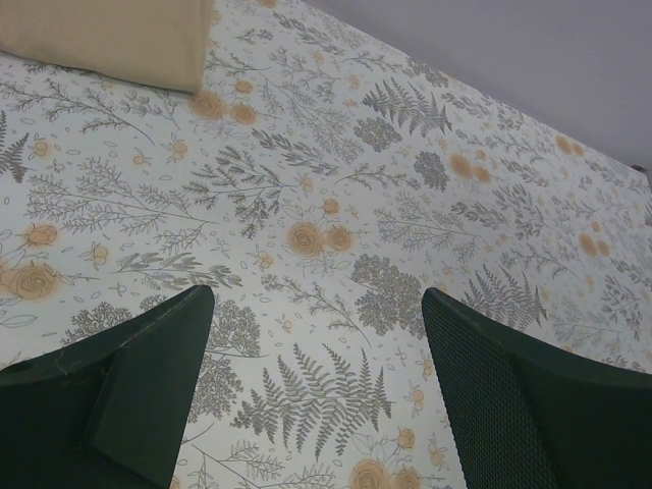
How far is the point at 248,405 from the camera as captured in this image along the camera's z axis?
0.336 m

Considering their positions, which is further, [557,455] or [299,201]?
[299,201]

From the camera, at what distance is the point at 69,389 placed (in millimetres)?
67

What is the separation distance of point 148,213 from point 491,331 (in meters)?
0.332

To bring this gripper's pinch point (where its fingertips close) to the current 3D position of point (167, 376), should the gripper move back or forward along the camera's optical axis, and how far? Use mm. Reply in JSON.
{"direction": "back", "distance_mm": 40}

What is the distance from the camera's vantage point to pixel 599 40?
0.591 meters

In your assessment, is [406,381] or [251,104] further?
[251,104]

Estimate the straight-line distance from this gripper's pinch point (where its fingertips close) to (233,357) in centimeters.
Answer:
22.3

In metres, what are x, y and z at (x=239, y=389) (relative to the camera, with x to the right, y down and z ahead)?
(-0.066, 0.120, 0.339)

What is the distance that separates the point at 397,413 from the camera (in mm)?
391

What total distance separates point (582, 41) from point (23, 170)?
2.425 feet

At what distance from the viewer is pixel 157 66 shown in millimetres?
399

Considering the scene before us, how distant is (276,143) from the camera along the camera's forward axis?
0.450m

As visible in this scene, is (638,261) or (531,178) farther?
(638,261)

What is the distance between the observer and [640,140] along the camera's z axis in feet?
2.474

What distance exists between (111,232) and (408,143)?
384 millimetres

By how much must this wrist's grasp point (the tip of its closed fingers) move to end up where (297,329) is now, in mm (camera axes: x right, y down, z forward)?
(-18, 59, 231)

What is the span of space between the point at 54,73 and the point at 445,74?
54.1 centimetres

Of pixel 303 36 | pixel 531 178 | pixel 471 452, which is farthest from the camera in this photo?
pixel 531 178

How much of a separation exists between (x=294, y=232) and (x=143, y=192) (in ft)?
0.494

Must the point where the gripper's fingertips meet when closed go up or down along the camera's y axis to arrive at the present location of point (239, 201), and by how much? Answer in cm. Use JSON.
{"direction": "up", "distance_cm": 6.6}

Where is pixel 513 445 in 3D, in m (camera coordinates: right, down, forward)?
(0.039, 0.040, 0.079)

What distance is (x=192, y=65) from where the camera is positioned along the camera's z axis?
1.370ft

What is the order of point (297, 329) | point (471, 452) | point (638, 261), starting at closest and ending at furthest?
point (471, 452)
point (297, 329)
point (638, 261)

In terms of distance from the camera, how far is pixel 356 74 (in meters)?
0.550

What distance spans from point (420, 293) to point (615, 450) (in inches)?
16.08

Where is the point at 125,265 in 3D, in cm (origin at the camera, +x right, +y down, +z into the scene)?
(-16.3, 1.4, 33.7)
